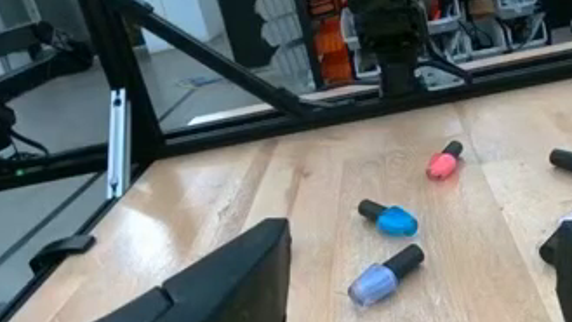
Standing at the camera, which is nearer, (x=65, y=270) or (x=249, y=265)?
(x=249, y=265)

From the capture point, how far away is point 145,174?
0.76 metres

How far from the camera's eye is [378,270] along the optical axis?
1.294ft

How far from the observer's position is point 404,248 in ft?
1.45

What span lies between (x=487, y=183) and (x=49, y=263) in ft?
1.42

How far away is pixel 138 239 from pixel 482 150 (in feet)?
1.17

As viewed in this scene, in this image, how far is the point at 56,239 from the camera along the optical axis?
65.1 centimetres

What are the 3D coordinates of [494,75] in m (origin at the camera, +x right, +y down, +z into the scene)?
(0.282, -0.115, 0.735)

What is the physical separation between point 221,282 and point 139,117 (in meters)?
0.73

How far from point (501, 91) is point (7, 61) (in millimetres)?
719

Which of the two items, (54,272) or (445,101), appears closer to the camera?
(54,272)

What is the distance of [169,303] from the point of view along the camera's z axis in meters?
0.07

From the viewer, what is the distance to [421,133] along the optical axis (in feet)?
2.15

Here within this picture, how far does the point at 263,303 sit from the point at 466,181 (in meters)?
0.46

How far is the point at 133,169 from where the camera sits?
2.591 ft

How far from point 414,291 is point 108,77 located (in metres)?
0.53

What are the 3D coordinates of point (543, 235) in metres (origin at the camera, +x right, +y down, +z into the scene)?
(0.191, 0.056, 0.403)

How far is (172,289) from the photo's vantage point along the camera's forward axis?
78 millimetres

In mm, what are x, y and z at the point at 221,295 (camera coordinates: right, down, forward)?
(-8, 17, 75)

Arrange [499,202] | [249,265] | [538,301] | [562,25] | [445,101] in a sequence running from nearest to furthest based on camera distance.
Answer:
[249,265] < [538,301] < [499,202] < [445,101] < [562,25]

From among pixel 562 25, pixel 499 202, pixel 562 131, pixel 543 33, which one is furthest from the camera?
pixel 562 25

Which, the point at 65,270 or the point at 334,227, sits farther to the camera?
the point at 65,270

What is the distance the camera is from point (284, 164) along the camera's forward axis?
67.2cm
